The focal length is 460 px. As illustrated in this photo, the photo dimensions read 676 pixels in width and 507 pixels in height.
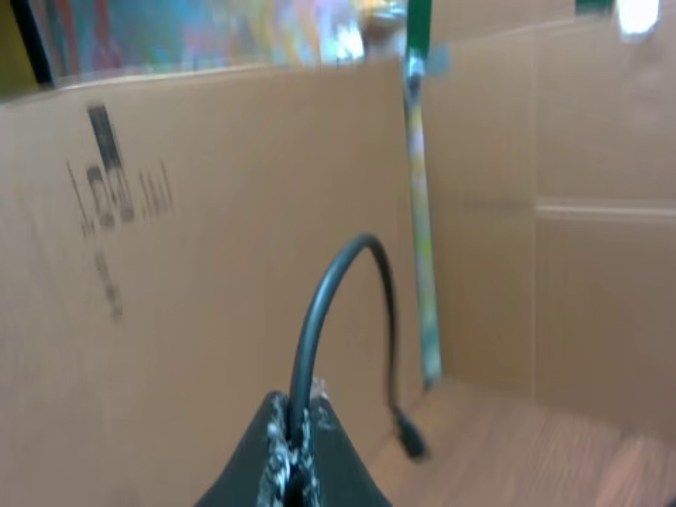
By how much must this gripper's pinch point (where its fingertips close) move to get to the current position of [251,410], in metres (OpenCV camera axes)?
(-0.120, 0.197, 0.570)

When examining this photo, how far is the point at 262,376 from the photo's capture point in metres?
0.677

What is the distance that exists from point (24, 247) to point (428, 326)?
861 mm

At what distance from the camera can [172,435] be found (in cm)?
56.3

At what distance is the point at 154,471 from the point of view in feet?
1.789

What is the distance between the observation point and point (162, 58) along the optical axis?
54.00 inches

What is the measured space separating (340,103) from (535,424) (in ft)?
2.437

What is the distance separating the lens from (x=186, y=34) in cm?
126.9

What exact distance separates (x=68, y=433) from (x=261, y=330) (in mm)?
279

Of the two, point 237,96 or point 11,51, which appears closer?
point 237,96

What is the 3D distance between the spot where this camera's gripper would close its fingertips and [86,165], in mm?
455

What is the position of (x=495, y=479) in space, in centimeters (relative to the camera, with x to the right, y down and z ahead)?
(28.2, 40.8, 84.3)

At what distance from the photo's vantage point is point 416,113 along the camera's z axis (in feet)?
3.104

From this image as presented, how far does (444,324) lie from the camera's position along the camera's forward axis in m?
1.084

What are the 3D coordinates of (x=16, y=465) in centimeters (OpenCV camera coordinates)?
(-31.6, 20.8, 42.2)

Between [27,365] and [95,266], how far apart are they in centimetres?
11.5

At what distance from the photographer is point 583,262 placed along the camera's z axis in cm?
85.0

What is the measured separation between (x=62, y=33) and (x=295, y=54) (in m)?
1.193

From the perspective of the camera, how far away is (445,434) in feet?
3.168

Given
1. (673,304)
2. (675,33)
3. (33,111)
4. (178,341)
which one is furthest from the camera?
(673,304)

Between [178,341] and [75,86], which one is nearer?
[75,86]

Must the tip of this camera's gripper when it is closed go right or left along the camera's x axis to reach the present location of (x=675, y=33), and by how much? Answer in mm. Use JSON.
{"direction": "right", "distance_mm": 479}

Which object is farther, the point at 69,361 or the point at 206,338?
the point at 206,338

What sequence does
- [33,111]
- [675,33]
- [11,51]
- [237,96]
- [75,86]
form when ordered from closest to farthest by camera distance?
1. [33,111]
2. [75,86]
3. [237,96]
4. [675,33]
5. [11,51]

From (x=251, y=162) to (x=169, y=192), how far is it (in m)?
0.134

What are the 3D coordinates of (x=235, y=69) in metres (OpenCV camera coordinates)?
(-0.135, -0.241, 0.591)

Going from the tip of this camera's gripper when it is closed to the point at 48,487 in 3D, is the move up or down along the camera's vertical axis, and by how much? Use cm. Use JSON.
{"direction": "down", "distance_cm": 21.0}
